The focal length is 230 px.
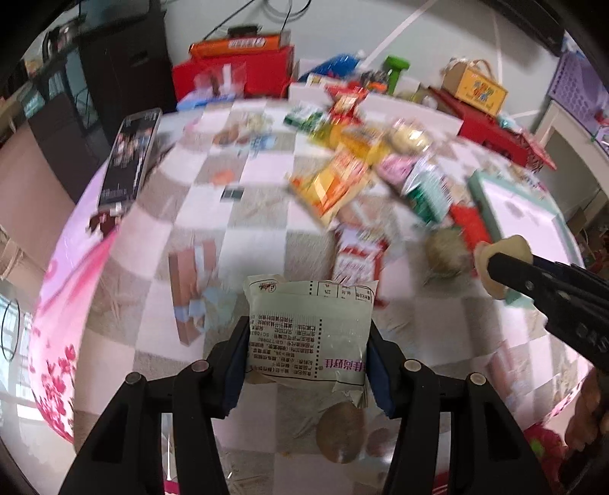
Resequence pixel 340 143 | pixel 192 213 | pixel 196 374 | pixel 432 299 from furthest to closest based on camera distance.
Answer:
pixel 340 143 > pixel 192 213 > pixel 432 299 > pixel 196 374

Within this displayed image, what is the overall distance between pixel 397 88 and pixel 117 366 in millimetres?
924

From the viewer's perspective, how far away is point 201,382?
0.220 feet

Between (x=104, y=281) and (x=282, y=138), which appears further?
(x=282, y=138)

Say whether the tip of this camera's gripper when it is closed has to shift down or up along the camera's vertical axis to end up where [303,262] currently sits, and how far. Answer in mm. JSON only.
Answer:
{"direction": "up", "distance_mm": 34}

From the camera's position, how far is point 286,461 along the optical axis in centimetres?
12.9

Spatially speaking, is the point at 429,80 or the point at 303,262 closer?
the point at 303,262

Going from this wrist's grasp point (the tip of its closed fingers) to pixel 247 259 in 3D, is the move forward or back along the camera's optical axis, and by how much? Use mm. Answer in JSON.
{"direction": "forward", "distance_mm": 83}

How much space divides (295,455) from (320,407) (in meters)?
0.045

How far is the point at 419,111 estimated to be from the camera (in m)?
0.392

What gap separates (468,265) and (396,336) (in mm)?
113

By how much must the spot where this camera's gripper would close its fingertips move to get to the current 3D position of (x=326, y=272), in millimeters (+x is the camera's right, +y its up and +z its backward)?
(21, 25, -82)

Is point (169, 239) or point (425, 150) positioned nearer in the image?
point (169, 239)

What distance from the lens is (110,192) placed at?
0.227 m

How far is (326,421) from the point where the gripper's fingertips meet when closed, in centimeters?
9.0

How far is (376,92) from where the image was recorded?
504mm

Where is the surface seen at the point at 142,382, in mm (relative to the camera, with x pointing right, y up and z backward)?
(-58, -43, -61)

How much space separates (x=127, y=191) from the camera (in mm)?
231

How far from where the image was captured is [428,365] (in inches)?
6.76

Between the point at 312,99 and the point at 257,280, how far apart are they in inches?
17.39

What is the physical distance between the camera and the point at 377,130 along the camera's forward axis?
0.265 meters

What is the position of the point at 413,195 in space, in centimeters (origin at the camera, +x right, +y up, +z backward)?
(12.3, 7.4, -23.4)

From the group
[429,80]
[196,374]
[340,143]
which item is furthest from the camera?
[429,80]

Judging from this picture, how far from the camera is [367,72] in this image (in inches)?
20.06

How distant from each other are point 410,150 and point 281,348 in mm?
327

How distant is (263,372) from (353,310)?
4.9 cm

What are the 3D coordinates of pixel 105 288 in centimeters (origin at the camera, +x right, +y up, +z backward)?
(-17.1, -2.3, -14.7)
